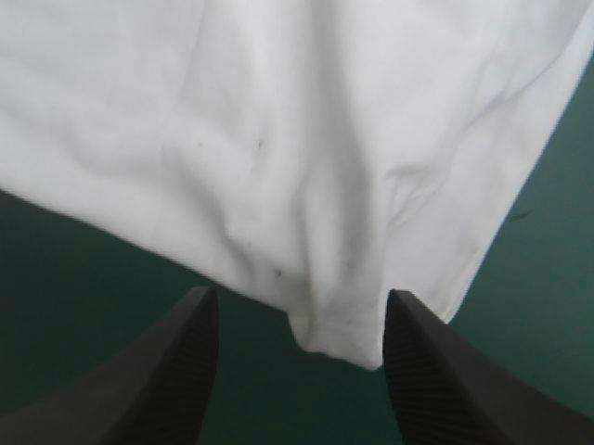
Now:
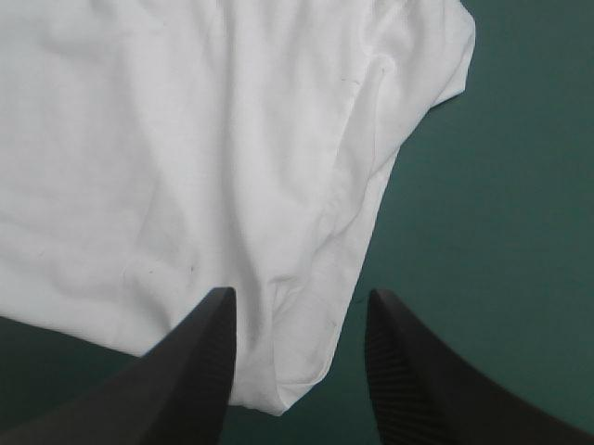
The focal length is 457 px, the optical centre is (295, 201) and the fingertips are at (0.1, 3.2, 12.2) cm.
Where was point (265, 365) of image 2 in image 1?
[365, 307]
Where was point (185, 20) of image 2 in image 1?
out of view
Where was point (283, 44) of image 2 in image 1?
out of view
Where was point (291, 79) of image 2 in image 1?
out of view
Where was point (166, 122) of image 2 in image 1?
out of view
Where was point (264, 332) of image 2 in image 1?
[370, 255]
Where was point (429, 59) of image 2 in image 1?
out of view
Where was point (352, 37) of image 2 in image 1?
out of view
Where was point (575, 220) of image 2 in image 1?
out of view
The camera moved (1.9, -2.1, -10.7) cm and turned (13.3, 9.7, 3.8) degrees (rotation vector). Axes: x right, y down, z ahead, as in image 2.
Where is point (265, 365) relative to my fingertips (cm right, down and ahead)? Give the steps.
Same point in image 1: (365, 307)
Lens distortion: small
With the camera's turn undone = (365, 307) rotated by (-13.3, -9.7, -3.8) degrees = (300, 422)
Disparity in y = 422 - 365 = 57 px
Pixels from centre = 422 - 201 = 221 px
Depth = (focal length * move down - pixels from centre * move ahead) / disparity = (457 * (-2.1) - 221 * (-10.7)) / 57 = (-959.7 - (-2364.7)) / 57 = 1405 / 57 = 24.6 cm
Right of the camera = (x - centre x) * depth / focal length = (265 - 295) * 24.6 / 457 = -1.6 cm
Down from the camera = (y - centre y) * depth / focal length = (365 - 201) * 24.6 / 457 = 8.8 cm
Offset = (right, down, depth) - fingertips = (-1.6, 8.8, 24.6) - (0.1, 3.2, 12.2) = (-1.7, 5.6, 12.4) cm
Between the fingers? no
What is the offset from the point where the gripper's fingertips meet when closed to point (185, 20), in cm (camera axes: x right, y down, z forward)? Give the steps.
Same point in image 1: out of view, so can't triangulate
Depth by eye: about 30.3 cm
Right of the camera: about -7.3 cm
Down from the camera: about -11.8 cm
Offset = (right, down, depth) - fingertips = (-7.3, -11.8, 30.3) - (0.1, 3.2, 12.2) = (-7.4, -15.0, 18.1) cm
Between the fingers? no
